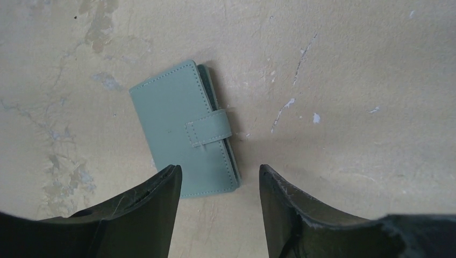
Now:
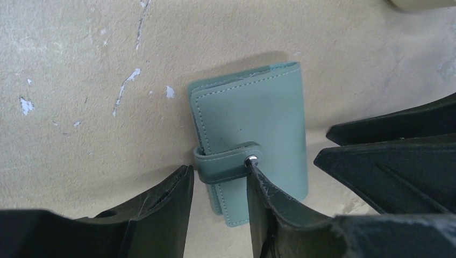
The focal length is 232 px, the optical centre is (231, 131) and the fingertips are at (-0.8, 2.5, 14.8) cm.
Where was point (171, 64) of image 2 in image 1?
[320, 95]
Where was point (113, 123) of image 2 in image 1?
[270, 137]
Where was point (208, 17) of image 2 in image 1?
[358, 54]
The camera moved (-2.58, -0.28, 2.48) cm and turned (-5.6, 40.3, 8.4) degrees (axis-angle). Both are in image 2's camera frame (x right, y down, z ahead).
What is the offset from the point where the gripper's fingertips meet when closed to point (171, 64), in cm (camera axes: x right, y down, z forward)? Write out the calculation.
Same point in image 1: (320, 95)
Lens distortion: small
Corrected for the turn = (320, 95) rotated by (5.6, -40.3, -8.4) degrees = (142, 70)
Parallax in x = 142 - 171 = -29 px
Pixels from centre = 142 - 231 = -89 px
Depth = (focal length * move right - pixels from centre * move ahead) / parallax = (232 * (-2.58) - (-89) * 2.48) / (-29) = (-598.56 - (-220.72)) / (-29) = -377.84 / (-29) = 13.0 cm
Right of the camera = (x - centre x) * depth / focal length = (171 - 231) * 13.0 / 232 = -3.4 cm
Down from the camera = (y - centre y) * depth / focal length = (64 - 131) * 13.0 / 232 = -3.8 cm
Offset = (right, down, depth) - fingertips = (-3.4, -3.8, 13.0) - (-0.8, 2.5, 14.8) = (-2.6, -6.3, -1.8) cm
Is that point where the fingertips would close? no
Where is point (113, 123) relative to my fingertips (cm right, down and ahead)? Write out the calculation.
Same point in image 1: (270, 137)
Lens distortion: small, but the shift is too small to rely on once the turn is undone
Depth by eye: about 13.3 cm
Right of the camera = (x - centre x) * depth / focal length = (113 - 231) * 13.3 / 232 = -6.8 cm
Down from the camera = (y - centre y) * depth / focal length = (123 - 131) * 13.3 / 232 = -0.5 cm
Offset = (right, down, depth) - fingertips = (-6.8, -0.5, 13.3) - (-0.8, 2.5, 14.8) = (-6.0, -3.0, -1.5) cm
Is that point where the fingertips would close? no
